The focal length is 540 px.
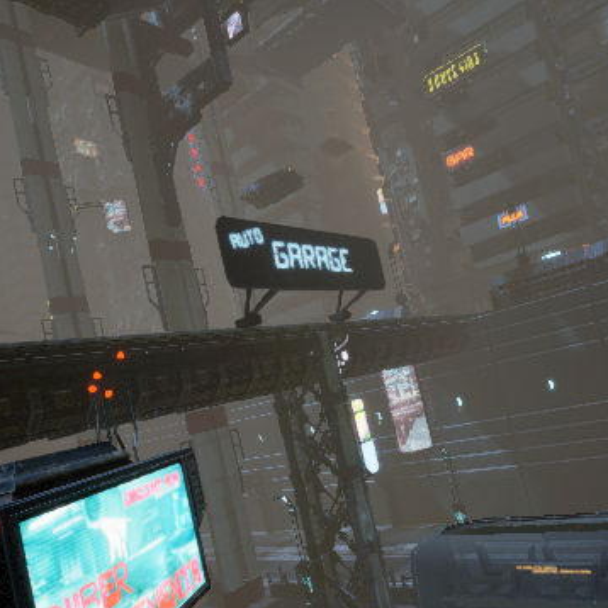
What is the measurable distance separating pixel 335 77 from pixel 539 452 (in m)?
53.0

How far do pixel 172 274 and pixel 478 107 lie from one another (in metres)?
26.2

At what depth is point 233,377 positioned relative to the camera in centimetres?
1742

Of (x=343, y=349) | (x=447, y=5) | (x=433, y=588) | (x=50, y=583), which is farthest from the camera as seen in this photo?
(x=447, y=5)

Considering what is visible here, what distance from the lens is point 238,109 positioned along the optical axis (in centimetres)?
6169

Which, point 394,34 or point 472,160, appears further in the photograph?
point 394,34

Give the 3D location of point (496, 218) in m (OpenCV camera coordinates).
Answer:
(14.44, -6.27, 39.43)

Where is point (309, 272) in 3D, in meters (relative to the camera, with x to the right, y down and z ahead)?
(0.30, -0.94, 17.75)

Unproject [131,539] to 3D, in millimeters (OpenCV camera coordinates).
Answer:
(-1461, 2054, 4788)

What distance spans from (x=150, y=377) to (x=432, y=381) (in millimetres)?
21209

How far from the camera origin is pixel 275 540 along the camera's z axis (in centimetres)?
3878

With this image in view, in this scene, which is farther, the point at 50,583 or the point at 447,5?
the point at 447,5

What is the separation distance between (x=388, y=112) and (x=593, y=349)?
29334 millimetres

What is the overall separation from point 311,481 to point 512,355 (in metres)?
14.0

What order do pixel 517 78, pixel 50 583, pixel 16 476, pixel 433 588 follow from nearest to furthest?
pixel 50 583 < pixel 16 476 < pixel 433 588 < pixel 517 78

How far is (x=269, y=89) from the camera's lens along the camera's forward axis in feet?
193

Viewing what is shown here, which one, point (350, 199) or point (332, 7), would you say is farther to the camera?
point (350, 199)

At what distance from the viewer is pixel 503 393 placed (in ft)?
97.6

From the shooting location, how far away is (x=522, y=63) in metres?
38.7

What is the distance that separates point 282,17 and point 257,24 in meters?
25.7

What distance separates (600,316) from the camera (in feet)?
85.6

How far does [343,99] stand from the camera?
67.3 m

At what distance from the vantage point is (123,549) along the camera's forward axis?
4.64 m
